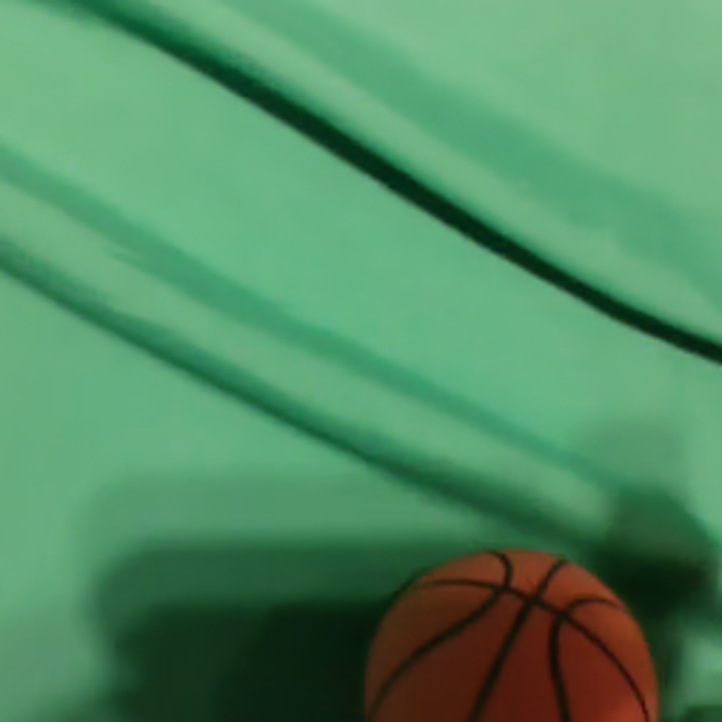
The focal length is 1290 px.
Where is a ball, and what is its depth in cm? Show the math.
Position in the image: (512, 703)
Opposite edges: (366, 699), (657, 699)
Apparent span = 657 - 366 = 291 px
Real span ≈ 5.7 cm
Distance = focal length × real span / apparent span = 1290 × 5.7 / 291 = 25.3 cm
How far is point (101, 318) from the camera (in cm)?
28.1
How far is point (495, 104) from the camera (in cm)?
29.0
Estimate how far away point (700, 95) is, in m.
0.299
